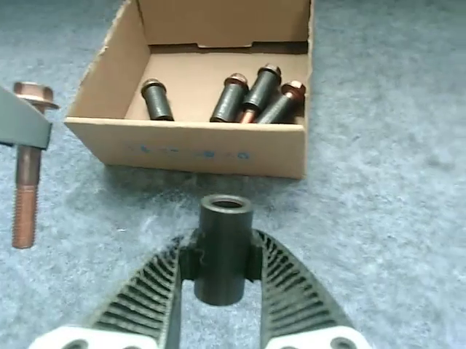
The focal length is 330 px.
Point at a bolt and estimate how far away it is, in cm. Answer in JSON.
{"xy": [153, 90], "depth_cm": 25.9}
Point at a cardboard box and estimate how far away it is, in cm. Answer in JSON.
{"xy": [186, 43], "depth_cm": 30.5}
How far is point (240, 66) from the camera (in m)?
0.29
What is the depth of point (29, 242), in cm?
15.3
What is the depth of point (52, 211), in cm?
23.7
